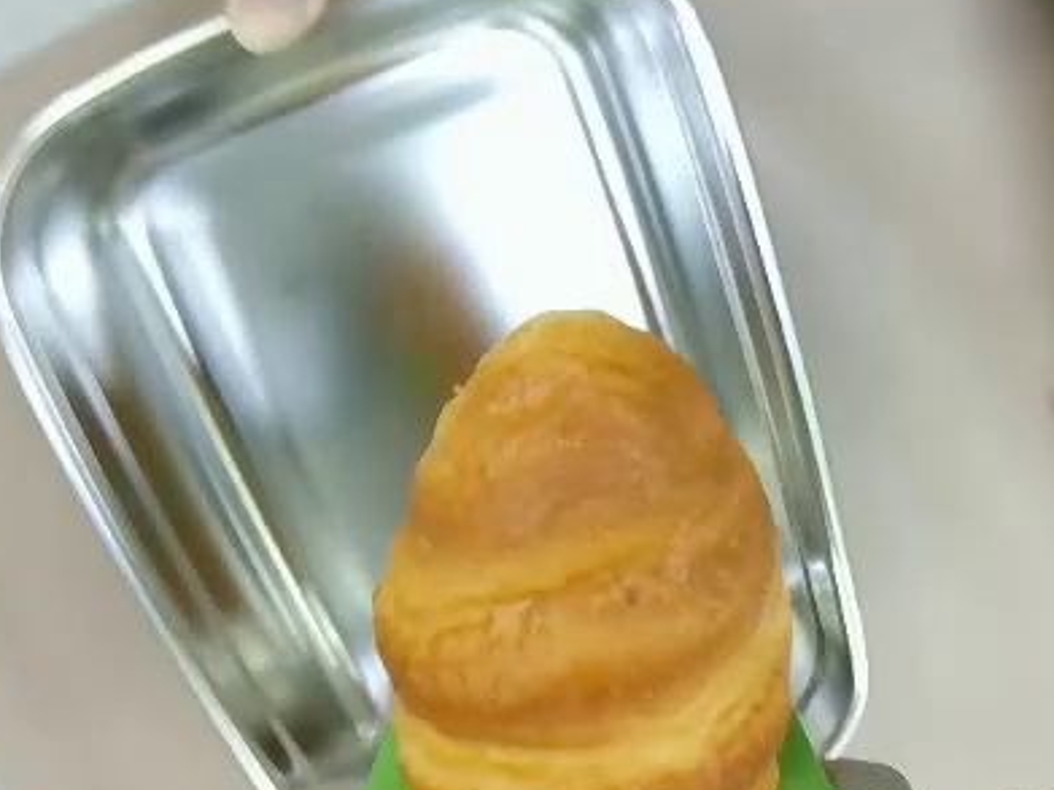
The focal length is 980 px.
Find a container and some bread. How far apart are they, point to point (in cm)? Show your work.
Container: pixel (176, 198), depth: about 19.4 cm
Bread: pixel (583, 656), depth: about 9.7 cm
Gap in the image plane: about 10.9 cm
Depth gap = 19.4 - 9.7 = 9.7 cm
Total distance = sqrt(gap in the image plane^2 + depth gap^2) = sqrt(10.9^2 + 9.7^2) = 14.6 cm
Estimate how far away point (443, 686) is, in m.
0.101
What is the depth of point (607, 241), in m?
0.210
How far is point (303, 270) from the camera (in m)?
0.204
